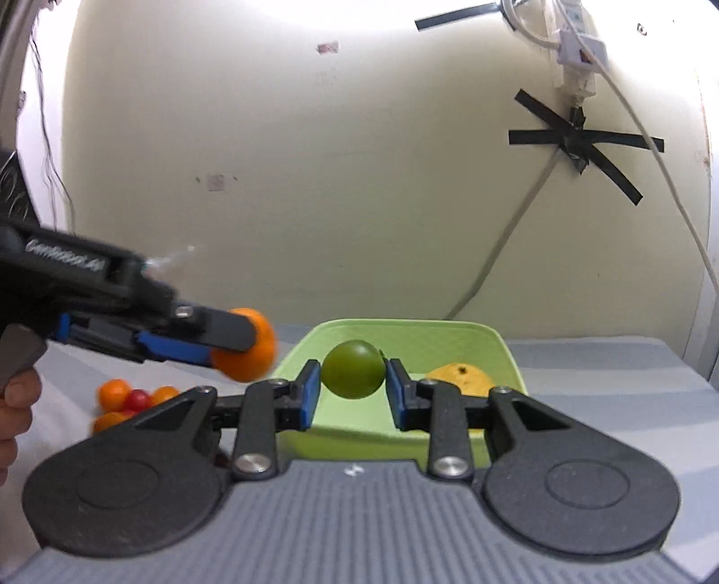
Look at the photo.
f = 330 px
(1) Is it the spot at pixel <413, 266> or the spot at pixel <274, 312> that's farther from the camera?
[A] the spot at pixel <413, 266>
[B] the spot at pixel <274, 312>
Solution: [B]
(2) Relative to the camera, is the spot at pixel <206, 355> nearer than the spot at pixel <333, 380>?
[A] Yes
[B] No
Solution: [B]
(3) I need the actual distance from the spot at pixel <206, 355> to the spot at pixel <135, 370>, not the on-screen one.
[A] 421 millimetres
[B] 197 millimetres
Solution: [B]
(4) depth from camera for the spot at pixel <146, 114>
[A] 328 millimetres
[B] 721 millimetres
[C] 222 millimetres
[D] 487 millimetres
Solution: [D]
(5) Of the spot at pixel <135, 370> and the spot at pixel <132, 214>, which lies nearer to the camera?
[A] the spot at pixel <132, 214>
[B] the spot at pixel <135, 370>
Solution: [B]
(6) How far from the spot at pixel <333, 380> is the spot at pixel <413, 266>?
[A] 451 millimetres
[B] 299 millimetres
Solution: [B]
